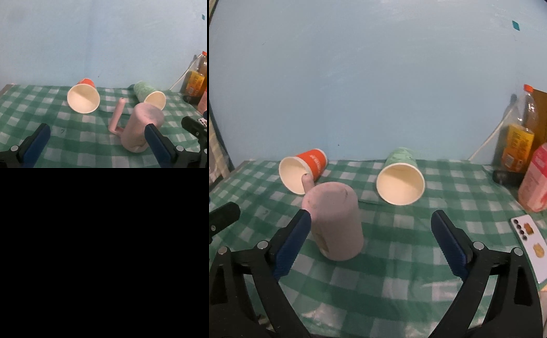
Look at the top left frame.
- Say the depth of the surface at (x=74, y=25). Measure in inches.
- 13.4 in
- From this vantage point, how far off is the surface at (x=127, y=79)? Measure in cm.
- 46.6 cm
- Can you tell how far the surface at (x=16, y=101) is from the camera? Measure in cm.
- 29.3 cm
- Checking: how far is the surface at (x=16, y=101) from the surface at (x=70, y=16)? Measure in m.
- 0.338 m
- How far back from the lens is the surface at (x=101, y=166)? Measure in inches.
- 7.0 in
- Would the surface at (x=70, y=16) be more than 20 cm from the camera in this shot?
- yes
